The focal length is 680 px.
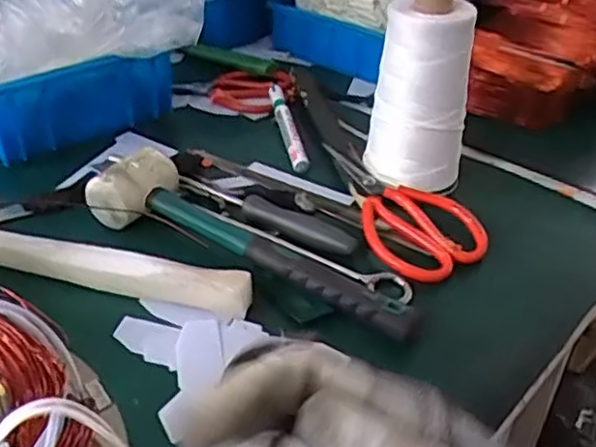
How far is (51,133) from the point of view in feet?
2.122

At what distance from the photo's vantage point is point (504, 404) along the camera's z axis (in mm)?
452

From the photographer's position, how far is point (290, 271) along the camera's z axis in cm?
49.7

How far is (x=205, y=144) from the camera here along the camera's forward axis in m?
0.684

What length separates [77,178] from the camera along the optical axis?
603mm

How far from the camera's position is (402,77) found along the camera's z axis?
55.0 centimetres

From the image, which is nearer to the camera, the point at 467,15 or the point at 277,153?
the point at 467,15

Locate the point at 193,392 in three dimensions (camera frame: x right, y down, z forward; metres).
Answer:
(-0.065, 0.106, 0.429)

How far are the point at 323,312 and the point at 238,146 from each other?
0.243 m

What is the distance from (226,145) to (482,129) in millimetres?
258

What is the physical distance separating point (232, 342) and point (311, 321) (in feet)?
0.187

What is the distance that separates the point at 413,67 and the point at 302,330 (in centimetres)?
22.5

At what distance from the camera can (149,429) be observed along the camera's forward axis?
1.352 ft

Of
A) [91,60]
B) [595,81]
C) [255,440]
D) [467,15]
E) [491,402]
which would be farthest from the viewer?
[595,81]

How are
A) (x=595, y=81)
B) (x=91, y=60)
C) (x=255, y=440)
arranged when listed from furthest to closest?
(x=595, y=81)
(x=91, y=60)
(x=255, y=440)

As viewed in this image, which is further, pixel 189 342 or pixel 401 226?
pixel 401 226

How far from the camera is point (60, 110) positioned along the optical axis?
640 millimetres

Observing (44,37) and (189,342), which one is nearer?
(189,342)

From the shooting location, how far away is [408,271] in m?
0.519

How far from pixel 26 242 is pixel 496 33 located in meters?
0.542

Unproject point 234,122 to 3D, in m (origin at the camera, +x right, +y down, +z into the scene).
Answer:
(-0.065, -0.104, 0.701)

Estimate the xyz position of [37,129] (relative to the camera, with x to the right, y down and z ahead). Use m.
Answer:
(-0.243, -0.088, 0.633)

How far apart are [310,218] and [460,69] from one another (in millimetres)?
166
